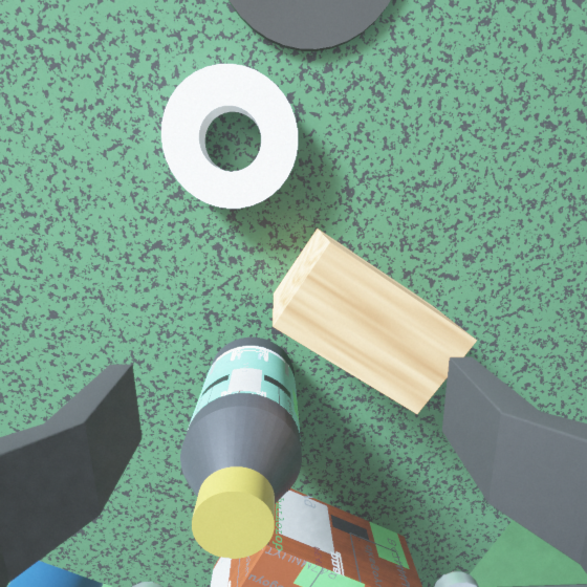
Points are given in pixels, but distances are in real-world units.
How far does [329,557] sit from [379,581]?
35mm

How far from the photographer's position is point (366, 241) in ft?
0.798

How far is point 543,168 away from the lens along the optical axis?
9.30 inches

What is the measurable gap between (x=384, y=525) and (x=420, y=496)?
0.035m

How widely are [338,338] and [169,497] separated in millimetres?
186

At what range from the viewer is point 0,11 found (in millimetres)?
205

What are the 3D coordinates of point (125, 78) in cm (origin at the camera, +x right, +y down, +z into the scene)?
(-8.9, -11.4, 21.6)

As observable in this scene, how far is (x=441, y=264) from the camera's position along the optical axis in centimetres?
24.9

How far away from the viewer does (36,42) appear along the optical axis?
210mm

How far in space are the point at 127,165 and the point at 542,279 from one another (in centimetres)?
25.8

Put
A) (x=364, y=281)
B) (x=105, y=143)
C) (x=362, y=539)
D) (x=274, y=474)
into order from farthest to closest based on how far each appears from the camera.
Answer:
(x=362, y=539)
(x=105, y=143)
(x=364, y=281)
(x=274, y=474)

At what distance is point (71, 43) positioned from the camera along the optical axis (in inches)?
8.28

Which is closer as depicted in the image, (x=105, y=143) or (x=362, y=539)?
(x=105, y=143)

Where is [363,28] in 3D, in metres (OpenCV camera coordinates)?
(0.036, -0.137, 0.210)

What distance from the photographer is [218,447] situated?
0.165 meters

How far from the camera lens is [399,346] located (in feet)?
0.647

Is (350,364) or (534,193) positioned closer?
(350,364)
